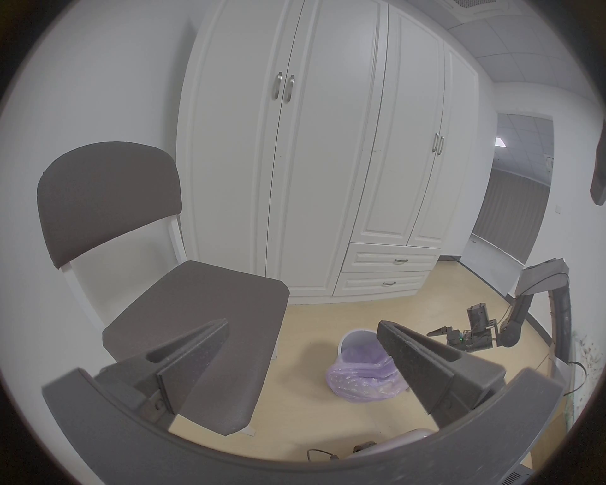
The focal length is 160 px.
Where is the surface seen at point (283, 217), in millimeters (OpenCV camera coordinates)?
(-83, -110, 691)

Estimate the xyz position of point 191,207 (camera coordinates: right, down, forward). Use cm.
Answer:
(-46.5, -15.1, 59.7)

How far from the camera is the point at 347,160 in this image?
61.9 centimetres

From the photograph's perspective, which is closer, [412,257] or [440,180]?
[440,180]

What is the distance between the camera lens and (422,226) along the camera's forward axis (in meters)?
0.848

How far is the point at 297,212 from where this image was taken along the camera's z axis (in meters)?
0.693

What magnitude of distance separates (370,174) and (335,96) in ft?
1.169

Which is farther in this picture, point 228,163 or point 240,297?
point 228,163

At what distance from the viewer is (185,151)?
0.494 meters

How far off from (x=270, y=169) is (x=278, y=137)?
0.413 feet

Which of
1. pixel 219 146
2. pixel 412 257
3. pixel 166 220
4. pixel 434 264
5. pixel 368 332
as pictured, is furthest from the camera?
pixel 434 264

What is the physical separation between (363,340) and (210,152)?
3.067 ft

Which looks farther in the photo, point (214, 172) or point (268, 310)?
point (214, 172)

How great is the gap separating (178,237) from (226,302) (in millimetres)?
275

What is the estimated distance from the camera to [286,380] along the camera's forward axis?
552 mm

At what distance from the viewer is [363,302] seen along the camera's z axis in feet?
3.447

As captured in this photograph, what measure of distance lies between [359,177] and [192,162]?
0.690 metres

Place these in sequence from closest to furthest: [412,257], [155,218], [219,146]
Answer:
[155,218], [219,146], [412,257]

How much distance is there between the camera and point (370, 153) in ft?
2.020

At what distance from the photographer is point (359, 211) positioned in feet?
2.410

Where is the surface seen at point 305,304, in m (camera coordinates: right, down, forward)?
(0.021, 0.379, 0.971)

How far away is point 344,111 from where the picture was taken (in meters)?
0.523

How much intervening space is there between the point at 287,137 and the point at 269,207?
0.284m
